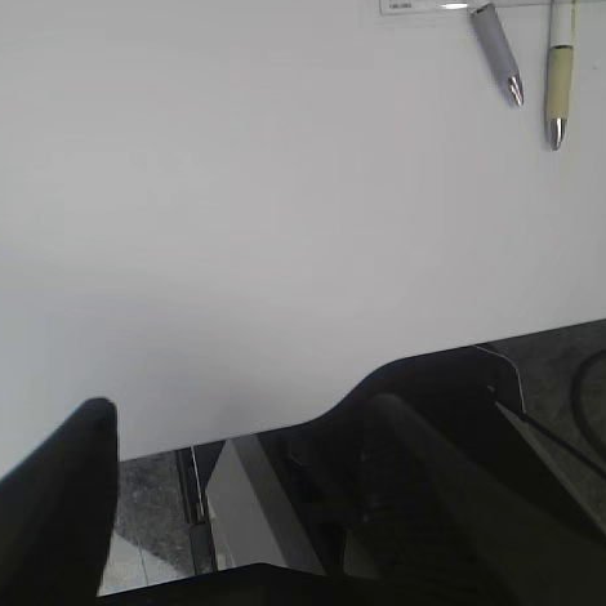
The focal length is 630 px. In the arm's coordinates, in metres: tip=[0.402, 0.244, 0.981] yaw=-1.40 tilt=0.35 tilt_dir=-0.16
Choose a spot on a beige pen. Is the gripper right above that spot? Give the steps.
Beige pen: at (562, 7)
Spot straight below the gripper: (187, 322)
Error right in the image ≈ 0.201 m
Error up in the image ≈ 0.170 m
Image right, in the arm's axes = (cos(yaw), sin(yaw)) = (cos(-1.40), sin(-1.40)) = (0.170, -0.985)
Image up, in the arm's axes = (-sin(yaw), cos(yaw)) = (0.985, 0.170)
Move = error right * image right + error up * image up = 0.201 * (0.170, -0.985) + 0.170 * (0.985, 0.170) = (0.202, -0.169) m
New position = tip + move = (0.402, 0.244) + (0.202, -0.169) = (0.604, 0.075) m
Length of the move = sqrt(0.202^2 + (-0.169)^2) = 0.263 m
Lined up (within 0.02 m)? 0.263 >= 0.02, so no
